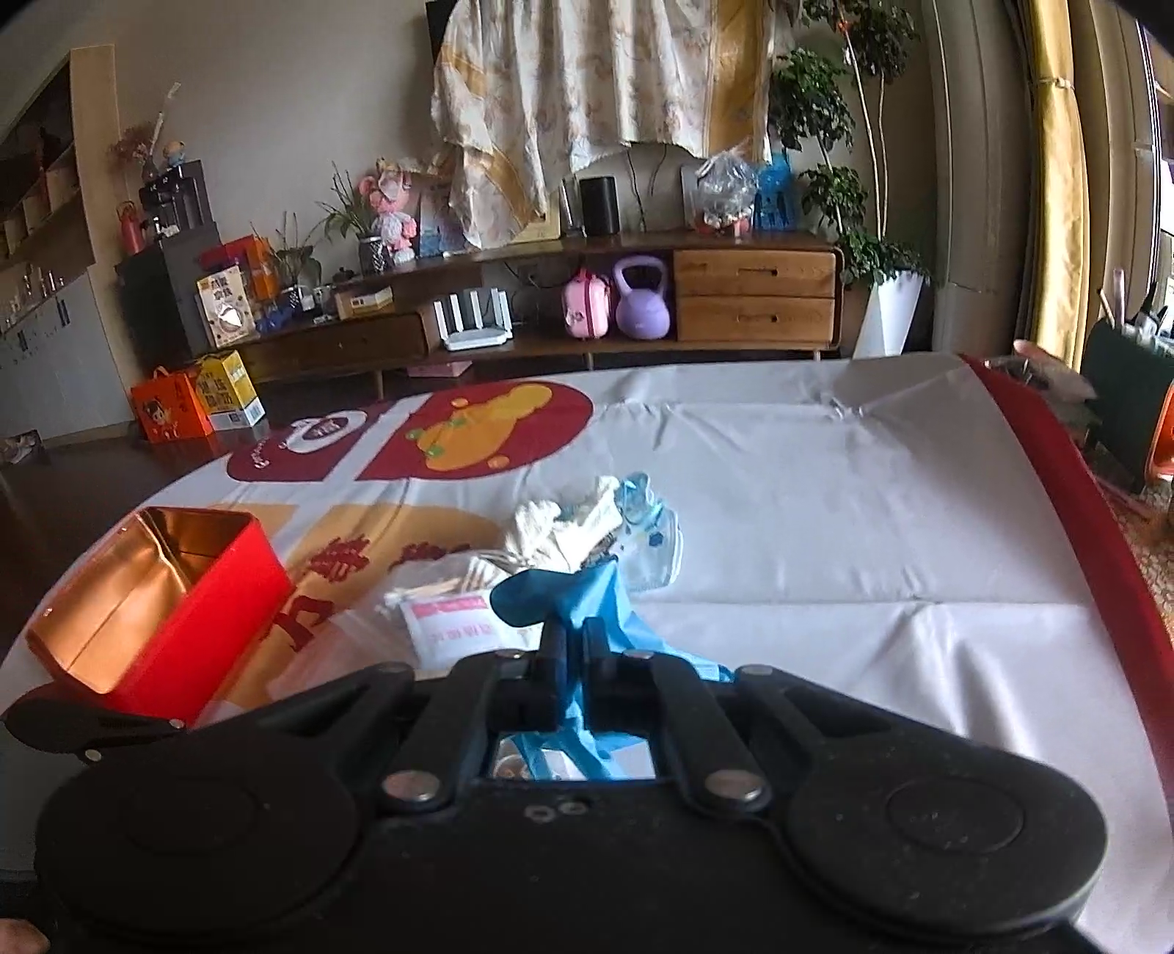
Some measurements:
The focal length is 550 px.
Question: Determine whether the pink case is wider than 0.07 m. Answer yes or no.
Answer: yes

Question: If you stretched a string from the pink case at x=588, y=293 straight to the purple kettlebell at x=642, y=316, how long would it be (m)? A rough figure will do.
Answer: I get 0.2 m.

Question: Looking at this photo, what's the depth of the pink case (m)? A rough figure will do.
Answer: Somewhere near 1.6 m.

